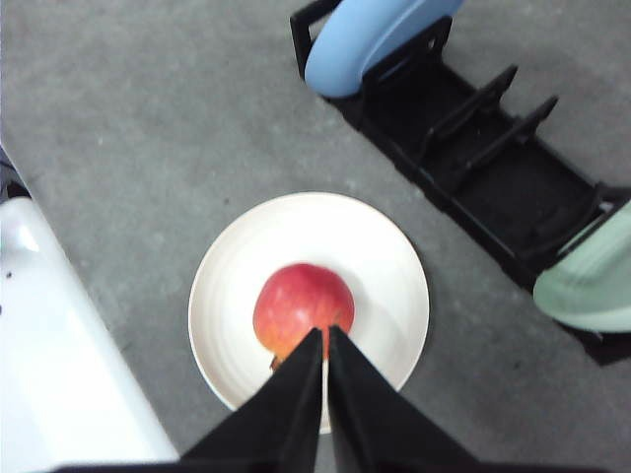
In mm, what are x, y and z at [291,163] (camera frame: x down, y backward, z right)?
(-75, -460, -34)

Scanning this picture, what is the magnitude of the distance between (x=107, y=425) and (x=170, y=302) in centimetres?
11.0

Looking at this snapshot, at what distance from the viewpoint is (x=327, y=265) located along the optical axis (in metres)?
0.411

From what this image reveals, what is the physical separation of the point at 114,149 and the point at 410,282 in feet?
1.128

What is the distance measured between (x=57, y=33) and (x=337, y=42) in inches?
17.06

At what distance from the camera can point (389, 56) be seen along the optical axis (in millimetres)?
401

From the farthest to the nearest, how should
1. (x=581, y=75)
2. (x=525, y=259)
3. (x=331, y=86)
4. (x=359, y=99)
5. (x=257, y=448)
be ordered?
(x=581, y=75)
(x=359, y=99)
(x=331, y=86)
(x=525, y=259)
(x=257, y=448)

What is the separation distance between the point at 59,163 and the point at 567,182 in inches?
20.27

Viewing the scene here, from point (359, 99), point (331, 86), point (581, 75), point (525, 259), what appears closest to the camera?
point (525, 259)

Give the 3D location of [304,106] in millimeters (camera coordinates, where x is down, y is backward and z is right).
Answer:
(-140, -487, -22)

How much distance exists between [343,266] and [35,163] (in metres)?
0.355

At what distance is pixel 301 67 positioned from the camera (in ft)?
1.573

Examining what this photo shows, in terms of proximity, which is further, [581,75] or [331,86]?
[581,75]

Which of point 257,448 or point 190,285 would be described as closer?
point 257,448

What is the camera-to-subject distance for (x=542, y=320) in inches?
14.77

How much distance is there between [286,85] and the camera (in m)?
0.501

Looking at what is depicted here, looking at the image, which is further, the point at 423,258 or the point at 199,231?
the point at 199,231

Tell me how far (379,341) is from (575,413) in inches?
6.21

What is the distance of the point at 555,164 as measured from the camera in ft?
1.373

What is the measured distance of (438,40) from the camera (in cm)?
43.9

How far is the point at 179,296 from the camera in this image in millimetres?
411

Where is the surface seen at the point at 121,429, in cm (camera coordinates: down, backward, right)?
(15.9, -36.7, -16.5)

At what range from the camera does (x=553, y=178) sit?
0.419 metres
